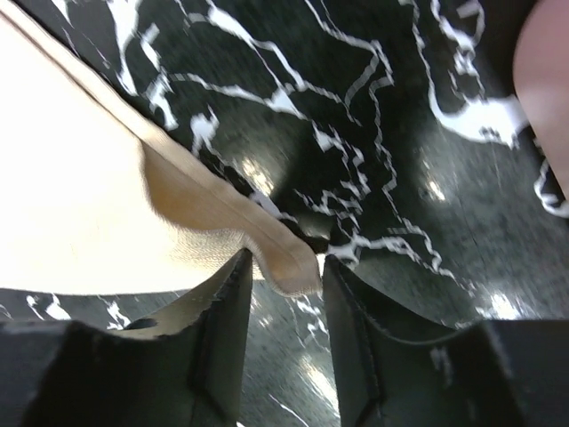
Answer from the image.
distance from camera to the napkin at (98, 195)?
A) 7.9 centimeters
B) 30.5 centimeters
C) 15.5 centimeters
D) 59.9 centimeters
C) 15.5 centimeters
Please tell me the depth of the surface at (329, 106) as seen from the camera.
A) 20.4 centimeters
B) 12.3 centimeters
B) 12.3 centimeters
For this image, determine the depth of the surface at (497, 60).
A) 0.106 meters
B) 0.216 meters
A) 0.106 meters
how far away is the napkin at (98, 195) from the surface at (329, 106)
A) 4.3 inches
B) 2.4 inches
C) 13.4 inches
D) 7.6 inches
A) 4.3 inches
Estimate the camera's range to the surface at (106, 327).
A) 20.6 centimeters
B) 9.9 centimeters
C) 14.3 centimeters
A) 20.6 centimeters
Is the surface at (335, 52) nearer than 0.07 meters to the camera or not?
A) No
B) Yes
A) No
